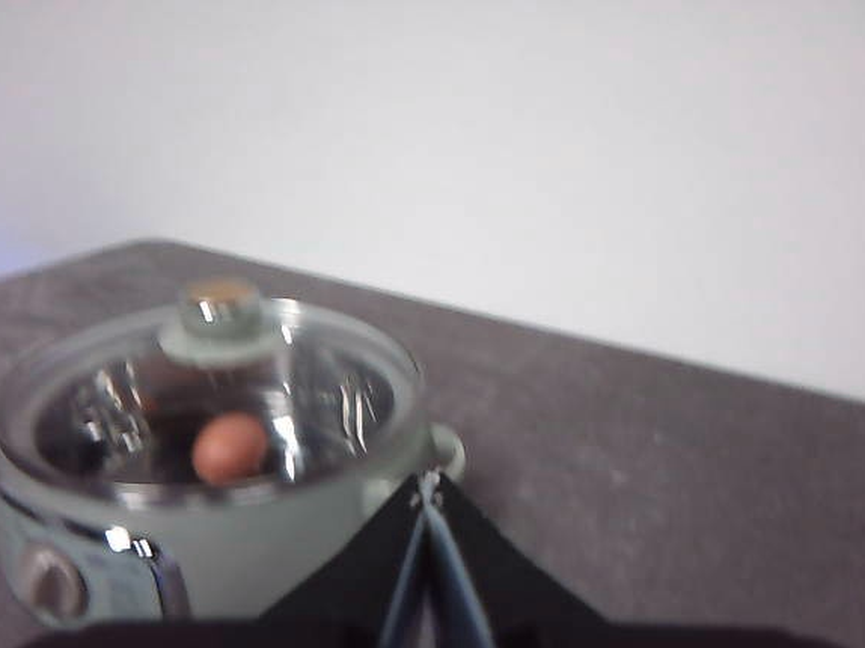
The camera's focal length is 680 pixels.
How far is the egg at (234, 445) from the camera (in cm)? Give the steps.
Actual size ≈ 5.1 cm
Endpoints: (191, 461), (266, 434)
Size in the image = √((266 - 191)² + (461 - 434)²) = 80 px
Distance from the camera = focal length · actual size / size in the image = 680 · 5.1 / 80 = 43.3 cm
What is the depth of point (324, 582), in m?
0.088
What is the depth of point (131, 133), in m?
1.033
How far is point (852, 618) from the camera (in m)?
0.449
